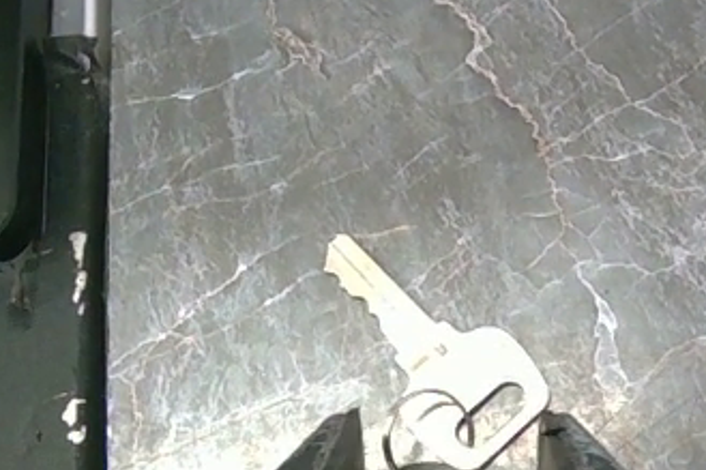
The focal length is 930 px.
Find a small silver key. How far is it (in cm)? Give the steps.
Position in the image: (466, 365)
Endpoints: (333, 239), (511, 439)
Size in pixels = √((511 - 333)² + (439 - 239)²) = 268 px
Physical size ≈ 5.2 cm
Depth = focal length × physical size / size in pixels = 930 × 5.2 / 268 = 18.0 cm
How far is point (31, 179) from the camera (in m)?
0.190
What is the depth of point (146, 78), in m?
0.200
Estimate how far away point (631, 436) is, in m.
0.161
